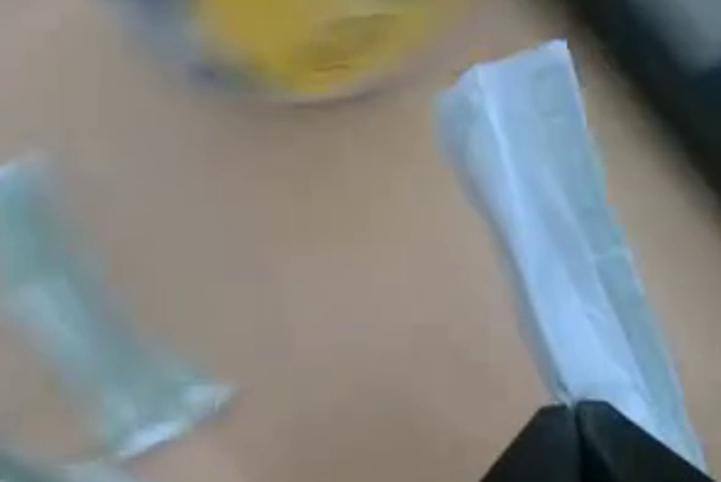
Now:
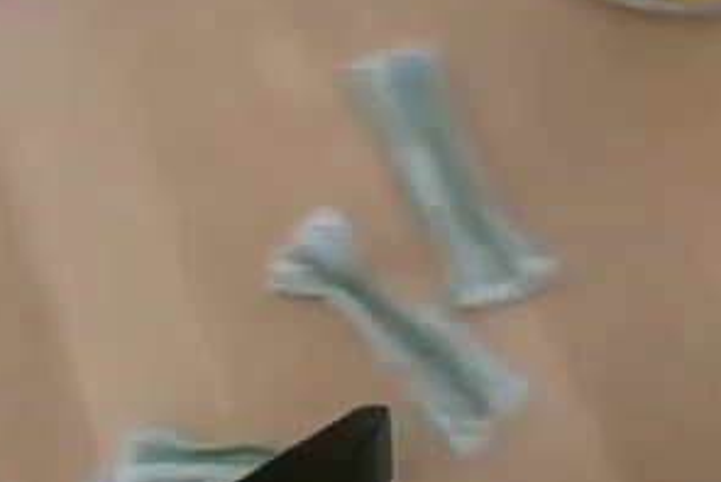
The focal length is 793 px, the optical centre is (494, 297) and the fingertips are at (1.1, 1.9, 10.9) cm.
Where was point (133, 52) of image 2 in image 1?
out of view
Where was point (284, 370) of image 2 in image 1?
out of view
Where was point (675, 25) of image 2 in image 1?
[306, 113]
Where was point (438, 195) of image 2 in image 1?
[68, 333]
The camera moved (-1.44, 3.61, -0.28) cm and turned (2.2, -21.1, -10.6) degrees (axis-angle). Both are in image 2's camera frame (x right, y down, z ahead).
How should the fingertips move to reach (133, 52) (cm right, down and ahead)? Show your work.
In image 1: out of view, so can't triangulate
Depth ≈ 27.4 cm
Right of the camera = (x − centre x) × depth / focal length = (133 − 494) × 27.4 / 793 = -12.5 cm
Down from the camera = (y − centre y) × depth / focal length = (52 − 297) × 27.4 / 793 = -8.5 cm
From the fingertips = (right, down, depth) − fingertips = (-12.5, -8.5, 27.4) − (1.1, 1.9, 10.9) = (-13.6, -10.4, 16.5) cm
Between the fingers? no
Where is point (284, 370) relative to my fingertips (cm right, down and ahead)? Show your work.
In image 1: out of view, so can't triangulate
Depth ≈ 23.6 cm
Right of the camera = (x − centre x) × depth / focal length = (284 − 494) × 23.6 / 793 = -6.2 cm
Down from the camera = (y − centre y) × depth / focal length = (370 − 297) × 23.6 / 793 = 2.2 cm
From the fingertips = (right, down, depth) − fingertips = (-6.2, 2.2, 23.6) − (1.1, 1.9, 10.9) = (-7.3, 0.3, 12.7) cm
Between the fingers? no
